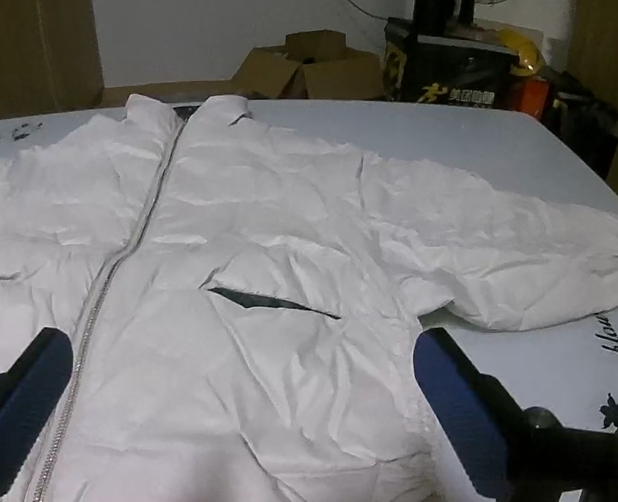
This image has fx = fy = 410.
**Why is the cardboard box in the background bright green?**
It isn't green, the cardboard is plain brown.

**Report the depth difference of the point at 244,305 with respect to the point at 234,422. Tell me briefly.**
by 6.4 cm

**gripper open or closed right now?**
It's open, with the two fingers wide apart.

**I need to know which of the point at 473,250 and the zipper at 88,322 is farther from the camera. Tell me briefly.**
Looks like the point at 473,250.

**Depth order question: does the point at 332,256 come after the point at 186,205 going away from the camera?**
no

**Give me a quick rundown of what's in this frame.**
A white puffy jacket is spread out on a pale table, with its front zip done up and a slit showing dark inside on its front. Two dark gripper fingers come in at the lower left and lower right. Behind the table there are cardboard boxes, a dark box with printing on it and some other clutter against a wall.

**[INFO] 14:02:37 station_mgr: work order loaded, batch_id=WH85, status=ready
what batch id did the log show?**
Batch WH85

